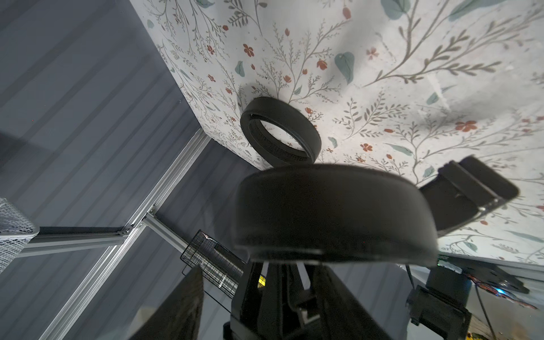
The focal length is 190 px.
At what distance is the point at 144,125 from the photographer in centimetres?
51.5

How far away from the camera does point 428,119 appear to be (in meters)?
0.182

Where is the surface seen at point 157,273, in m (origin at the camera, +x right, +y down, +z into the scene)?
(-0.364, 0.342, 0.652)

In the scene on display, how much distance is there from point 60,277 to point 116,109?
0.479m

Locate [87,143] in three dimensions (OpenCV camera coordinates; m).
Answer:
(-0.377, -0.045, 0.407)

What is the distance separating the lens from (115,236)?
61.2 cm

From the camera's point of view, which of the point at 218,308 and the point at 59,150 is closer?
the point at 59,150

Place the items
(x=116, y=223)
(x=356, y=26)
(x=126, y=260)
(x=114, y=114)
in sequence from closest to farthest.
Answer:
(x=356, y=26) < (x=114, y=114) < (x=116, y=223) < (x=126, y=260)

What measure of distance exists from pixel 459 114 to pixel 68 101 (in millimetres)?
553

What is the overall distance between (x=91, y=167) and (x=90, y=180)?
39 mm

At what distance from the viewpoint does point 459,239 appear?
1.038 feet

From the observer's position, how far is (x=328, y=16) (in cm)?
16.1

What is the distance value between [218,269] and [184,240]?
6.16 inches

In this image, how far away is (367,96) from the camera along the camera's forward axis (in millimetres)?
201

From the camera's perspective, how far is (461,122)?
0.551 ft

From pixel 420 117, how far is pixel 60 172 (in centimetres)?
60.9

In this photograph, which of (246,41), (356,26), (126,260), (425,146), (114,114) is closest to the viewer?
(356,26)

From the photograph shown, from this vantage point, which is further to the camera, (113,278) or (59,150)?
(113,278)

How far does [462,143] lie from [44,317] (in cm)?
99.5

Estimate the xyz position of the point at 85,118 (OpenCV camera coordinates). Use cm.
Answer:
(-35.6, -9.0, 38.0)

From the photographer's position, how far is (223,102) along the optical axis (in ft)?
1.384

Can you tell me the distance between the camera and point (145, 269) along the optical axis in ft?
2.148

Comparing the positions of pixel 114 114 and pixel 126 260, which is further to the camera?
pixel 126 260
